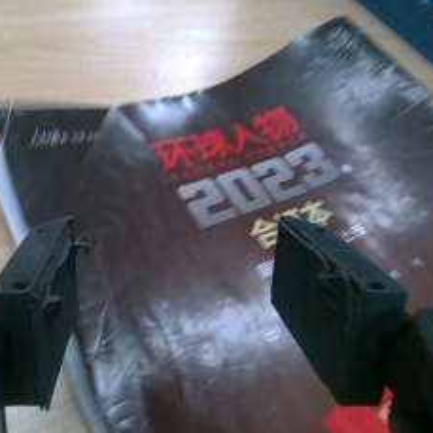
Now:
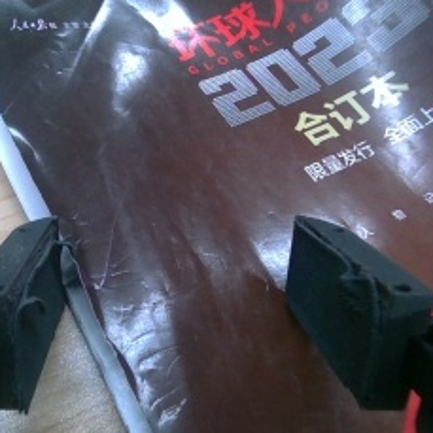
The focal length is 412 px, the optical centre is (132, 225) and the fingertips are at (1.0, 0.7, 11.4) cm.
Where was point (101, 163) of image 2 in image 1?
[97, 258]
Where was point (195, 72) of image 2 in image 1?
[176, 179]
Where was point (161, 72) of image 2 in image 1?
[148, 177]
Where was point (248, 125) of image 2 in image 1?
[215, 227]
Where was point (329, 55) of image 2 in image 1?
[278, 181]
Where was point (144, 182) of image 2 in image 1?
[129, 274]
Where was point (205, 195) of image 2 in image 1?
[177, 286]
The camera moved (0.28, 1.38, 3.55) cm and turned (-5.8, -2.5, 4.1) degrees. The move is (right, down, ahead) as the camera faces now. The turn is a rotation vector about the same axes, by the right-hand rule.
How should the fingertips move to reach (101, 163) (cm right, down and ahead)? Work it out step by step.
In image 1: (97, 258)
Lens distortion: small
With the camera's turn undone = (97, 258) rotated by (5.8, 2.5, -4.1) degrees = (116, 218)
Shift in y = 218 - 163 = 55 px
Pixels from centre = 218 - 225 = -7 px
Depth = (focal length * move down - pixels from centre * move ahead) / shift = (412 * 1.38 - (-7) * 3.55) / 55 = (568.56 - (-24.85)) / 55 = 593.41 / 55 = 10.8 cm
Right of the camera = (x - centre x) * depth / focal length = (101 - 132) * 10.8 / 412 = -0.8 cm
Down from the camera = (y - centre y) * depth / focal length = (163 - 225) * 10.8 / 412 = -1.6 cm
From the fingertips = (right, down, depth) - fingertips = (-0.8, -1.6, 10.8) - (1.0, 0.7, 11.4) = (-1.8, -2.3, -0.6) cm
Between the fingers? no
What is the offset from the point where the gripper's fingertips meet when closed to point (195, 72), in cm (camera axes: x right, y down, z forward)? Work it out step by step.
In image 1: (176, 179)
Lens distortion: small
With the camera's turn undone = (176, 179) rotated by (5.8, 2.5, -4.1) degrees = (190, 132)
Shift in y = 132 - 72 = 60 px
Pixels from centre = 132 - 225 = -93 px
Depth = (focal length * move down - pixels from centre * move ahead) / shift = (412 * 1.38 - (-93) * 3.55) / 60 = (568.56 - (-330.15)) / 60 = 898.71 / 60 = 15.0 cm
Right of the camera = (x - centre x) * depth / focal length = (195 - 132) * 15.0 / 412 = 2.3 cm
Down from the camera = (y - centre y) * depth / focal length = (72 - 225) * 15.0 / 412 = -5.6 cm
From the fingertips = (right, down, depth) - fingertips = (2.3, -5.6, 15.0) - (1.0, 0.7, 11.4) = (1.3, -6.3, 3.6) cm
Between the fingers? no
